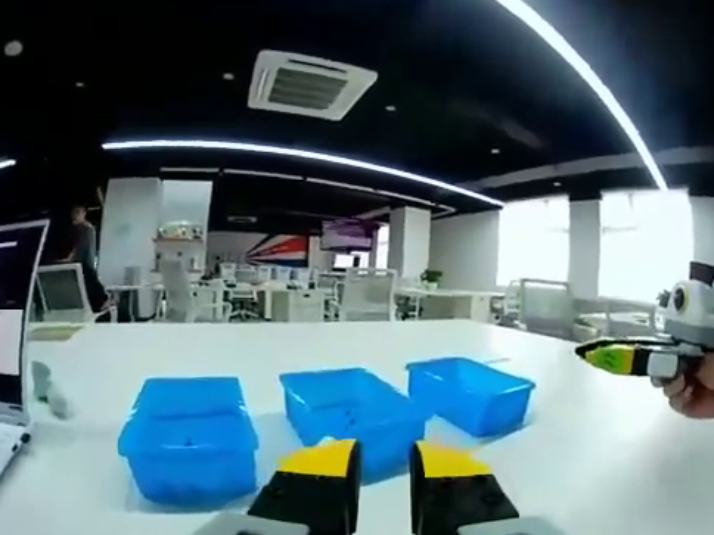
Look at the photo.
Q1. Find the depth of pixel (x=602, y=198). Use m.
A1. 3.609 meters

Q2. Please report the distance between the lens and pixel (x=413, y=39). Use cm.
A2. 174.5 centimeters

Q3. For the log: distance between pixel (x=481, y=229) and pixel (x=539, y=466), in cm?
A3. 537.9 centimeters

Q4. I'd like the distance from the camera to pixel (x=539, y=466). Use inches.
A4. 9.2 inches

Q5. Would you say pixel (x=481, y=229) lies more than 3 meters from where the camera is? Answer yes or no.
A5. yes

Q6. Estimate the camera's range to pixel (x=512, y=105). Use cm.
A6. 238.6 centimeters

